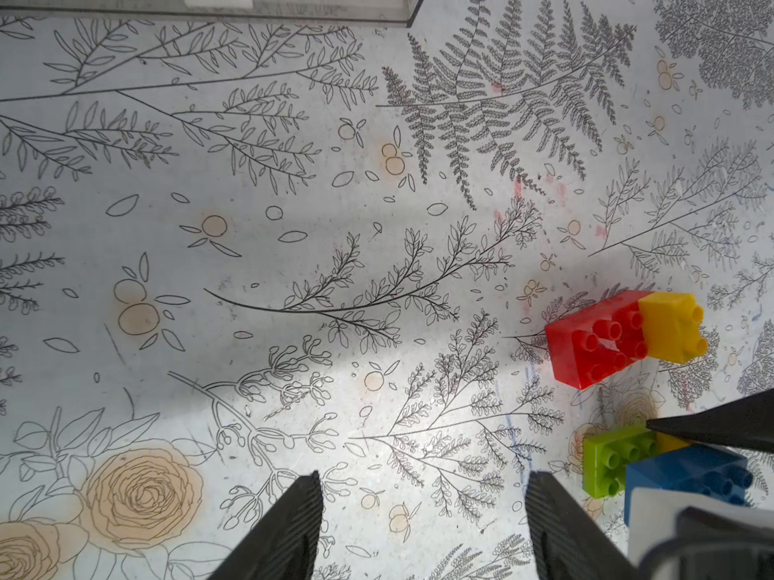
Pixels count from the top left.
Prompt: Suppose someone pokes the small yellow plastic brick at 671,312 so it slides left in the picture; does it go toward the centre or away from the centre of the frame?
Response: toward the centre

Prompt: Going by the picture, should the red studded plastic brick at 596,340 be shifted right or left to make it more off-centre?
Response: right

